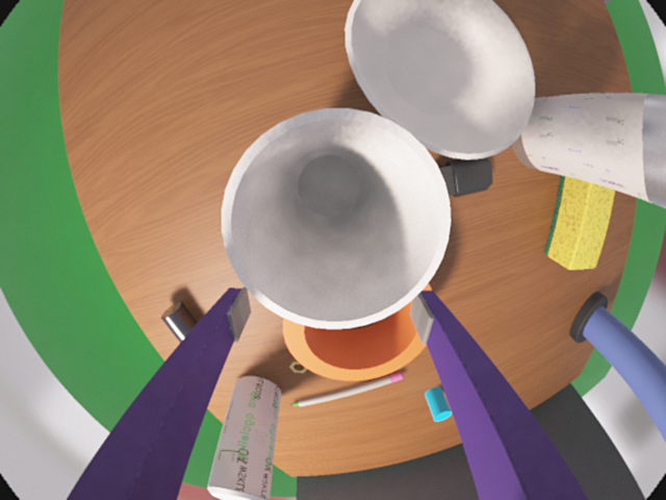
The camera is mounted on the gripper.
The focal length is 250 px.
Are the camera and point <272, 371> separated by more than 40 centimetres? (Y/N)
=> N
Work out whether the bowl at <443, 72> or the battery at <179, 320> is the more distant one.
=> battery
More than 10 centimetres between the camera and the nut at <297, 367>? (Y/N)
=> Y
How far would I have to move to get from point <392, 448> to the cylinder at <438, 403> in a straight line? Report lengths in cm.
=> 19.1
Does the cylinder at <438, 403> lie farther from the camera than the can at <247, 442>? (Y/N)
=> Y
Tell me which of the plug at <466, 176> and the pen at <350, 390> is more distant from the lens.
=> pen
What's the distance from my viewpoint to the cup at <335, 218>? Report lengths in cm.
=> 16.5
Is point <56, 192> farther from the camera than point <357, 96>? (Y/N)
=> Y
